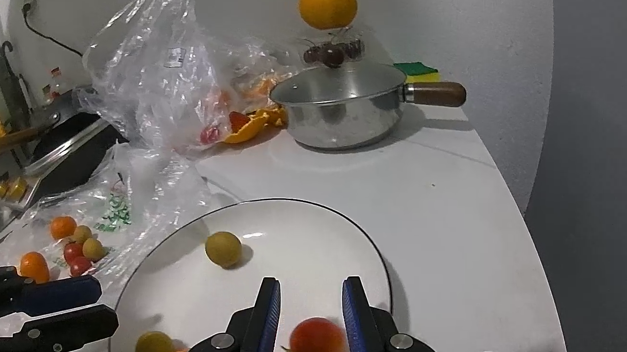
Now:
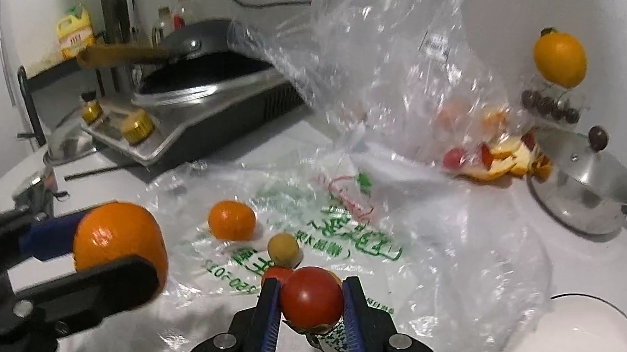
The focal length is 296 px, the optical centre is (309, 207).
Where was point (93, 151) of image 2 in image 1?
[13, 218]
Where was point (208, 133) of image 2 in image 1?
[61, 179]
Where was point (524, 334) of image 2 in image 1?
[194, 247]
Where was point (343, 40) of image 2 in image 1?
[114, 85]
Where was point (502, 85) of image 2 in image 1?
[264, 56]
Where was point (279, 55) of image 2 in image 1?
[102, 106]
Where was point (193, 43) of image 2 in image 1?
[55, 116]
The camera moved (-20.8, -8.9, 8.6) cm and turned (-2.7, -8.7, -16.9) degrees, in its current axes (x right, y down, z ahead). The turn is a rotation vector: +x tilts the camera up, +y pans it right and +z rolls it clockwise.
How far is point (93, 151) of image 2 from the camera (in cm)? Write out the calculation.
In image 1: (13, 218)
Lens distortion: too large to triangulate
Depth by eye ≈ 46.5 cm
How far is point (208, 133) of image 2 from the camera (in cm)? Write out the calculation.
In image 1: (61, 179)
Lens distortion: too large to triangulate
Depth by eye ≈ 33.7 cm
